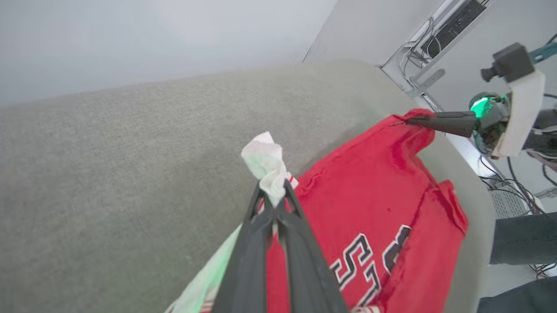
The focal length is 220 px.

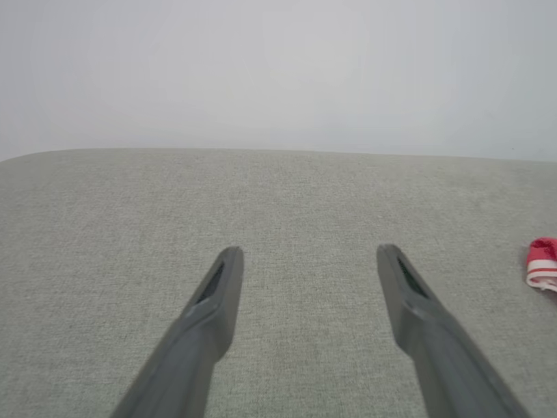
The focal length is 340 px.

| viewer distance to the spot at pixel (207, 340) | 7.5 cm |
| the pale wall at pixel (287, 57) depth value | 52.2 cm |
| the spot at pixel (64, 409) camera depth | 18.1 cm |
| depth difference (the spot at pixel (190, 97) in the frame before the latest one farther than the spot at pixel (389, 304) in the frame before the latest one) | 5.3 cm |
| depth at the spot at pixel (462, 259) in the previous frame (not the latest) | 32.1 cm |
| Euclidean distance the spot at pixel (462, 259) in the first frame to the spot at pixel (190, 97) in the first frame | 44.8 cm |
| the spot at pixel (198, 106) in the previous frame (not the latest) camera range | 27.3 cm |
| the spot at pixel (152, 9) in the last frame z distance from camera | 47.7 cm |
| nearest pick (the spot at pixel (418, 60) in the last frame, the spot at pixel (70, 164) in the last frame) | the spot at pixel (70, 164) in the last frame |
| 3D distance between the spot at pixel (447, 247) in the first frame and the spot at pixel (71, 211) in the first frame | 43.3 cm |
